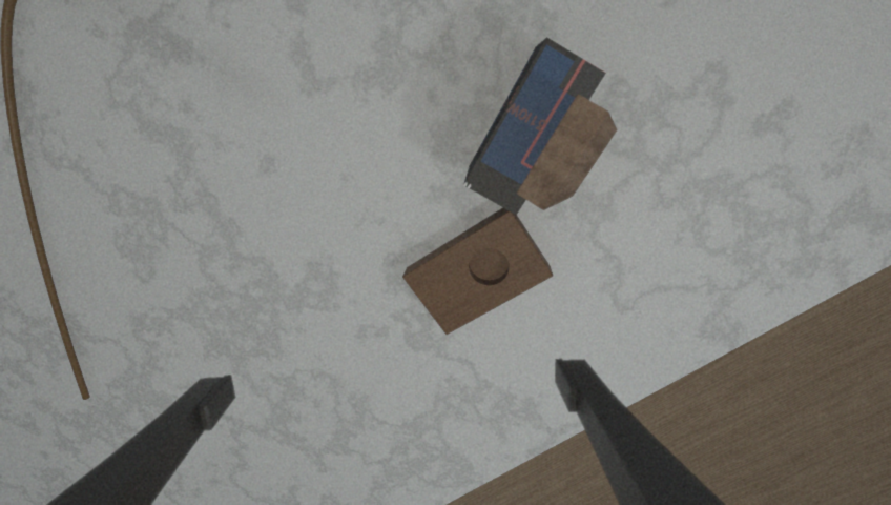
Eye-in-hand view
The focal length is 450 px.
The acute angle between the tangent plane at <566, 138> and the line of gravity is 71°.
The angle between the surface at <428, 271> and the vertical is 90°.
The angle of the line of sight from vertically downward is 22°.
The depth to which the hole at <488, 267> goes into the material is 0.3 inches.
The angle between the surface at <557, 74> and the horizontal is 0°.
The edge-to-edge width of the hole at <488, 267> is 1.0 inches.
